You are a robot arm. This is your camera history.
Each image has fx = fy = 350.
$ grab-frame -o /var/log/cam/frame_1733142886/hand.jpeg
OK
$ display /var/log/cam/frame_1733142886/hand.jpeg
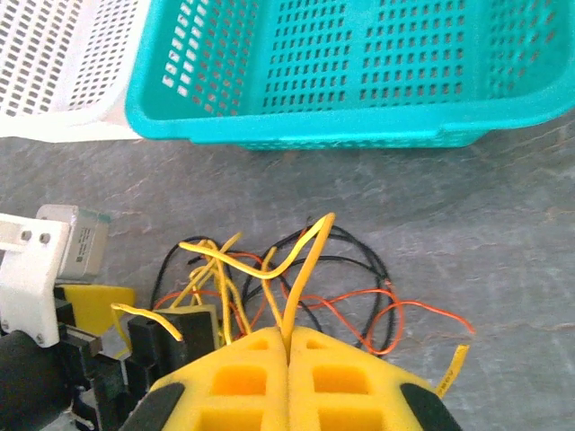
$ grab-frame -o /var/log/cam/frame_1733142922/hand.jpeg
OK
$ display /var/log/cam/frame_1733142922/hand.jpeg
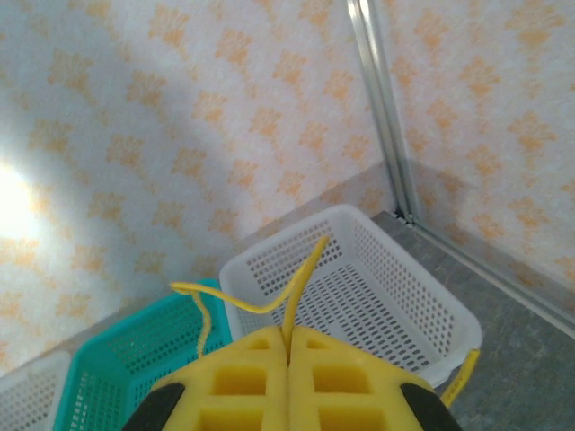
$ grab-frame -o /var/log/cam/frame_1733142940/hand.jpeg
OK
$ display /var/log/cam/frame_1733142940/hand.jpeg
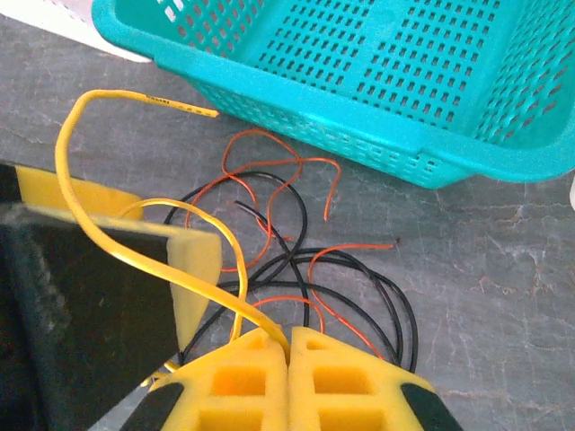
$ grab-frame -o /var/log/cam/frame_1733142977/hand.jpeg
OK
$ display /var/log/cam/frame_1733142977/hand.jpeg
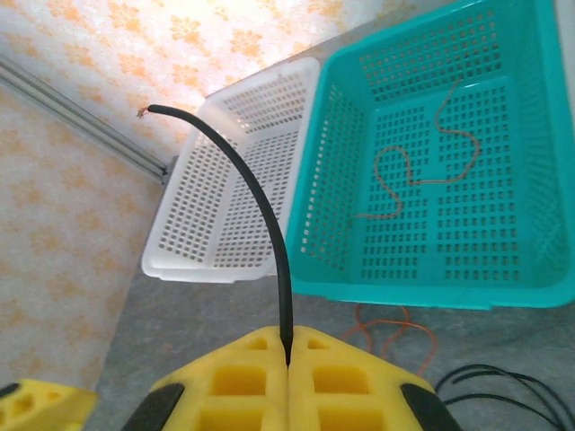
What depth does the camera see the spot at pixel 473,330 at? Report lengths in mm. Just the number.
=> 344
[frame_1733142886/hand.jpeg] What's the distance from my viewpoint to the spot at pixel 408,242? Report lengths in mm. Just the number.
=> 251
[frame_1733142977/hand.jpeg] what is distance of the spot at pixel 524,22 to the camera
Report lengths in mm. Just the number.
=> 376
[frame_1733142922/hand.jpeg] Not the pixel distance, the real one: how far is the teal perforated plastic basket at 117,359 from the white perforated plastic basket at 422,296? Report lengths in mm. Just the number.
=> 509
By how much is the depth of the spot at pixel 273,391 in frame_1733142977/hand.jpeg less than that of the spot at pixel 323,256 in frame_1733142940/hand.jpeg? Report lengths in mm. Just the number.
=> 179
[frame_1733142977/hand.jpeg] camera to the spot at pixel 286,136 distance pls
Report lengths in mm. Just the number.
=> 631
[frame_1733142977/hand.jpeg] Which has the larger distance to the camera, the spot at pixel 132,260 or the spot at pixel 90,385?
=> spot at pixel 132,260
